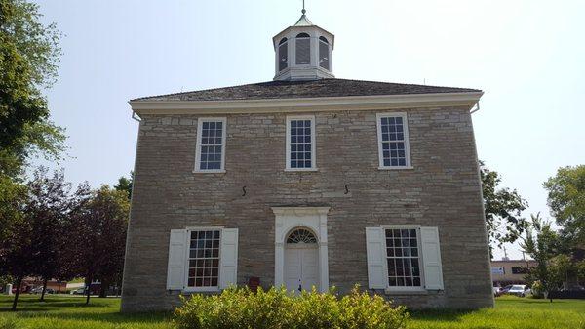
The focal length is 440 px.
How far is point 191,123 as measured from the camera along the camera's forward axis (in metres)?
15.4

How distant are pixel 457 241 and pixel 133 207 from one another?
10328 mm

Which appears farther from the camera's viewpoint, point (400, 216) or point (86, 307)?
point (86, 307)

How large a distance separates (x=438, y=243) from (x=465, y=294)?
5.38 ft

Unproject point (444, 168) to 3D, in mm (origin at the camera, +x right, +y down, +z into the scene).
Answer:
(4905, 126, 14375)

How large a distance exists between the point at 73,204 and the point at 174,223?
1205 centimetres

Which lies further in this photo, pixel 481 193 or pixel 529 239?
pixel 529 239

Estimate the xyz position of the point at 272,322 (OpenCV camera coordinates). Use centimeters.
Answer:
(-31, 245, 689)

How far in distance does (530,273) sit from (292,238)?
89.6 ft

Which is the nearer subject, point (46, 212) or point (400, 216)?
point (400, 216)

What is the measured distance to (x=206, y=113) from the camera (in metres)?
15.4

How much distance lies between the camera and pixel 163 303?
44.7 feet

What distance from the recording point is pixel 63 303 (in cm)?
2448

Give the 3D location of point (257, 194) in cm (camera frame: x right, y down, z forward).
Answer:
(-113, 98, 1445)

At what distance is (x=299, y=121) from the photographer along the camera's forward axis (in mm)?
15375

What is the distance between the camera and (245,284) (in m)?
13.6

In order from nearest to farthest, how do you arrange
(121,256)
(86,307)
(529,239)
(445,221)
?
(445,221) < (86,307) < (121,256) < (529,239)

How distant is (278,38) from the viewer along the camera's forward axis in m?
21.0

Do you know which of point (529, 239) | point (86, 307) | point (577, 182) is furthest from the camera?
point (577, 182)

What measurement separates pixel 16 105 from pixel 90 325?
245 inches

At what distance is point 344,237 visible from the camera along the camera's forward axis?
548 inches

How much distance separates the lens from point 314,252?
1415cm

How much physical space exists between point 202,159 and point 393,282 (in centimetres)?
736
